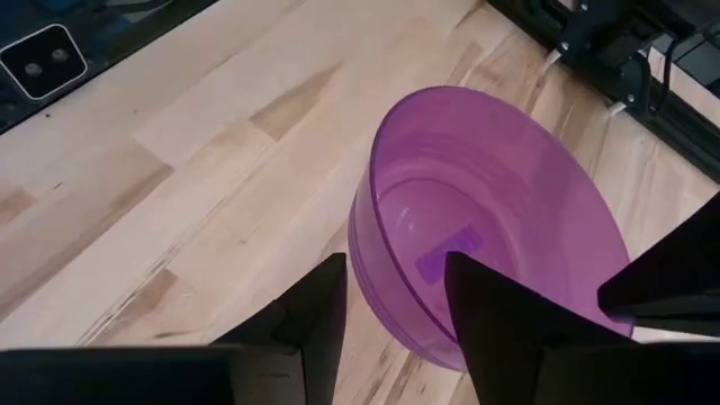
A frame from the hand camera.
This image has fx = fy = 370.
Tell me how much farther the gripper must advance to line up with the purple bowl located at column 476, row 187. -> Approximately 8.7 cm.
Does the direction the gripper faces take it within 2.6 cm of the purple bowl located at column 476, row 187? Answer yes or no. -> No.
